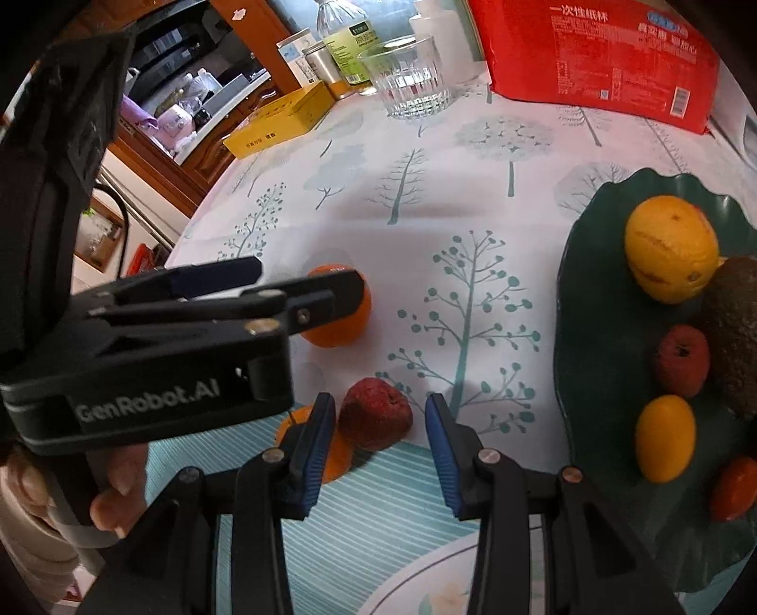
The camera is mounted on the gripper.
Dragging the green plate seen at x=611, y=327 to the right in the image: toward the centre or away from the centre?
away from the centre
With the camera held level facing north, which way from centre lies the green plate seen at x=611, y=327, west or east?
east
